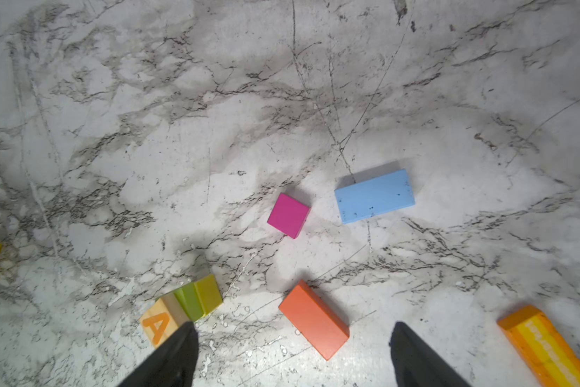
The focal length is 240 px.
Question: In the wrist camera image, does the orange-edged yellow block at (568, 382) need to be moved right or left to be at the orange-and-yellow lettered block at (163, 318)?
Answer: Left

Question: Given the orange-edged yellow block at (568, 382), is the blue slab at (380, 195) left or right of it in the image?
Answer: Left

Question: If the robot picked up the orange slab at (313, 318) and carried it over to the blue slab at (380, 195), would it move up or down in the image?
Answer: Up

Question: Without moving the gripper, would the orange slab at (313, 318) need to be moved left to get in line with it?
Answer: Yes

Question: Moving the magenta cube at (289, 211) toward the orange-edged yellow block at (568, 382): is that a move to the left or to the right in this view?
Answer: Right

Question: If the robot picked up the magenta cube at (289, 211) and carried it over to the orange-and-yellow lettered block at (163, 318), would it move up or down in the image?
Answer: Down

